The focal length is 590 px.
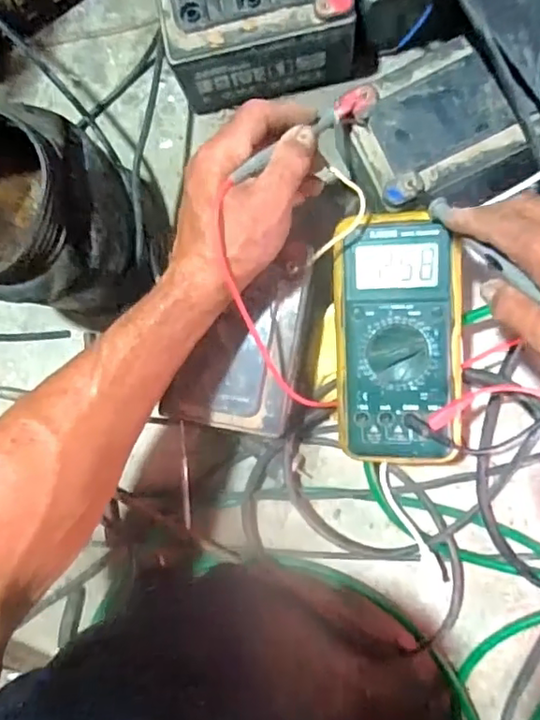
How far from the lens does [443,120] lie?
432 mm

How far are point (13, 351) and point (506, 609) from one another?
0.512m

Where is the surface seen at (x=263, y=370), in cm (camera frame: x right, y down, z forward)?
(-0.5, 0.7, 44.5)

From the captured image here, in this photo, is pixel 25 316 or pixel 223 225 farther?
pixel 25 316

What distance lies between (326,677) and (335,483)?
6.79 inches

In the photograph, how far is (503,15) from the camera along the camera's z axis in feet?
1.333

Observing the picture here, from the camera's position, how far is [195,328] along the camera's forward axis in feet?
1.242

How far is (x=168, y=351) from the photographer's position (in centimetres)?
36.8

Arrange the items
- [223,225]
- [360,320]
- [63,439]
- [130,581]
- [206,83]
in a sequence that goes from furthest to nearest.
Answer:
[130,581], [206,83], [360,320], [223,225], [63,439]

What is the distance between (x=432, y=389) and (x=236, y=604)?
267 millimetres

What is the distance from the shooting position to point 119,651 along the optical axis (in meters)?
0.532

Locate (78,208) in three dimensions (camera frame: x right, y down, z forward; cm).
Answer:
(-13.7, -10.9, 41.8)

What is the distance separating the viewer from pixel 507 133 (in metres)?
0.430

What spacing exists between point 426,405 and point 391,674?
0.257 meters

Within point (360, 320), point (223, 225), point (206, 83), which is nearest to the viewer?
point (223, 225)

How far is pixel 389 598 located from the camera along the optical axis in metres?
0.530

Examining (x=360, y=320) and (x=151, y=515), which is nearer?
(x=360, y=320)

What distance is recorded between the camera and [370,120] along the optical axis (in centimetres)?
43.9

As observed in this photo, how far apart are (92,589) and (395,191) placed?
0.452 m

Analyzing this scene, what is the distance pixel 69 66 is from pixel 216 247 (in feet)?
1.105

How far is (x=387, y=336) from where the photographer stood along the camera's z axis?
1.458ft

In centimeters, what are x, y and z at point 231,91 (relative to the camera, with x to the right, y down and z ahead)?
(-3.4, -23.7, 51.3)
